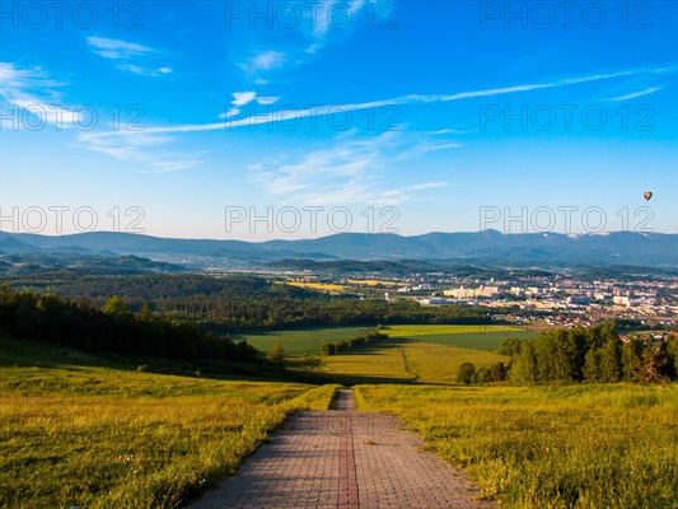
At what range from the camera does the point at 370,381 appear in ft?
197

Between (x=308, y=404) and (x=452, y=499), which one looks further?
(x=308, y=404)

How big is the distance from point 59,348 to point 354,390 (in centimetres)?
2689

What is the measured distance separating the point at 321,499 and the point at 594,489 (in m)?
4.07

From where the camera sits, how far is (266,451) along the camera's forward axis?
1164cm

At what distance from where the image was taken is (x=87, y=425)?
13421mm

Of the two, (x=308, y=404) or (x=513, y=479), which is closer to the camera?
(x=513, y=479)

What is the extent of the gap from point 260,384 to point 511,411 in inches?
809

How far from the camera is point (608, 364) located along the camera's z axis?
153 feet

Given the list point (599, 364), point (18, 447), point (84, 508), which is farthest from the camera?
point (599, 364)

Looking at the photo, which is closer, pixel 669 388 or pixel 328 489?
pixel 328 489

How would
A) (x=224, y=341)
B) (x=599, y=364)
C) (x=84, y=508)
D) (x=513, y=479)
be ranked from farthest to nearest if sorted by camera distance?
(x=224, y=341)
(x=599, y=364)
(x=513, y=479)
(x=84, y=508)

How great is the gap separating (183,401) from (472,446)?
16805mm

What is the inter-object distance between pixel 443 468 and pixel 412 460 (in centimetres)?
105

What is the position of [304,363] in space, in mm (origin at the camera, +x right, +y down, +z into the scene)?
(-5060, 16123, 75992)

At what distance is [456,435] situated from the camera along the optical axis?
529 inches

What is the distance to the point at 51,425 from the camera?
13.3 m

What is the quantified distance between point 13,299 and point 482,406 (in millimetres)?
49997

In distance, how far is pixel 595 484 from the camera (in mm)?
7698

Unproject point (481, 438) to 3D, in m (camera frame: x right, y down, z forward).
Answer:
(3.42, 4.42, 12.24)

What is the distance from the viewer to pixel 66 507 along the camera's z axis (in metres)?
6.90

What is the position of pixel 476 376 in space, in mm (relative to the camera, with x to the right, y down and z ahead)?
(17465, 15468, 64822)

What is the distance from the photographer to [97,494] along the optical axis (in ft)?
24.5
